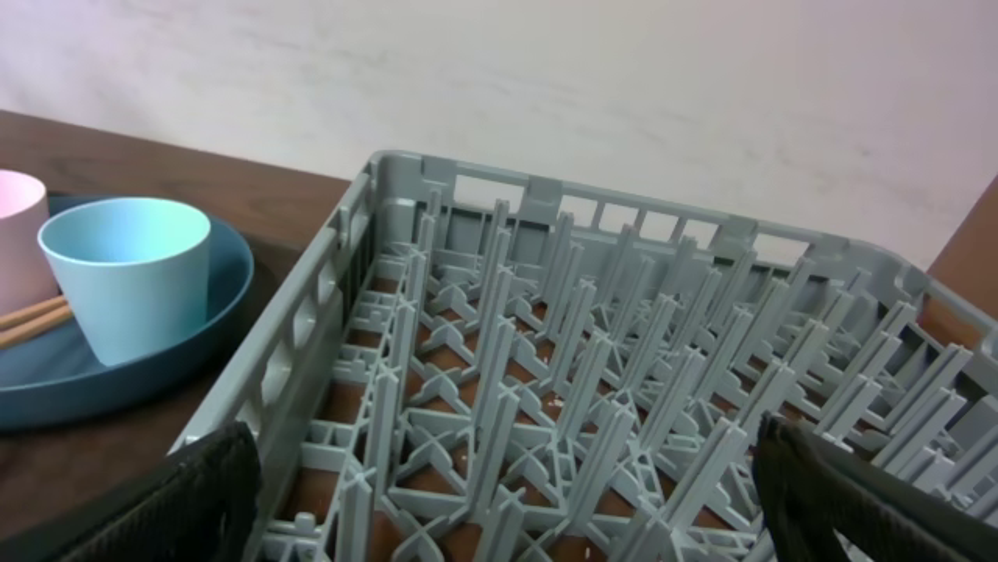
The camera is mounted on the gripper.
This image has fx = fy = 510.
Prompt: In this wrist-cam shot, is the light blue cup seen at (122, 244) on the left or the right side of the fingers?
Response: left

Prompt: The light blue cup seen at (122, 244) is how far from the camera?
Response: 29.2 centimetres

